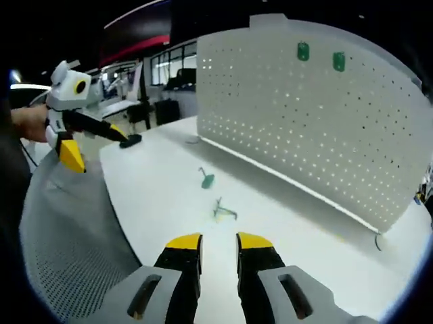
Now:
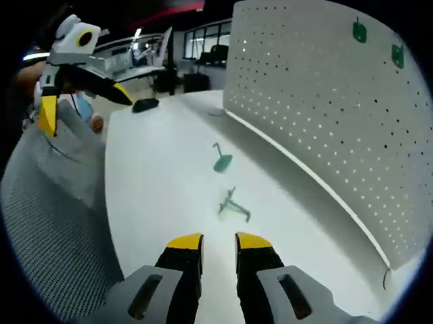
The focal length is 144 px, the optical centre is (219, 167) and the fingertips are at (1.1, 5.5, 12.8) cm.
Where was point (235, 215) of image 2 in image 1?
[225, 217]
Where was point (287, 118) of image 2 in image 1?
[255, 137]
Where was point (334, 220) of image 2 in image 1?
[314, 210]
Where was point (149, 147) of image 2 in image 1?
[146, 178]
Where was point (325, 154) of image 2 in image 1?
[296, 162]
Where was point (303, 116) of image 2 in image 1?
[268, 133]
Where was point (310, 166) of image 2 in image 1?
[285, 174]
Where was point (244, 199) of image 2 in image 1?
[230, 204]
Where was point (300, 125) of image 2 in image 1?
[267, 141]
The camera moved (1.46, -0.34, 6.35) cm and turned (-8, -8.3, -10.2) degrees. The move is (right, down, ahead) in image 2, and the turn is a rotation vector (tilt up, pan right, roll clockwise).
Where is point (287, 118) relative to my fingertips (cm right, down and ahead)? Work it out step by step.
In image 1: (255, 137)
Lens distortion: too large to triangulate
Estimated depth ~ 26.2 cm
Right of the camera ~ 14.3 cm
Down from the camera ~ -10.2 cm
From the fingertips = (right, down, depth) - fingertips = (14.3, -10.2, 26.2) - (1.1, 5.5, 12.8) = (13.2, -15.7, 13.4) cm
Is that point where the fingertips would close? no
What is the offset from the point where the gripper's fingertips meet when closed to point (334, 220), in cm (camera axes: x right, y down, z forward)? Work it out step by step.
In image 1: (314, 210)
Lens distortion: too large to triangulate
Estimated depth ~ 18.3 cm
Right of the camera ~ 20.8 cm
Down from the camera ~ 9.6 cm
From the fingertips = (right, down, depth) - fingertips = (20.8, 9.6, 18.3) - (1.1, 5.5, 12.8) = (19.7, 4.1, 5.5) cm
Is that point where the fingertips would close? no
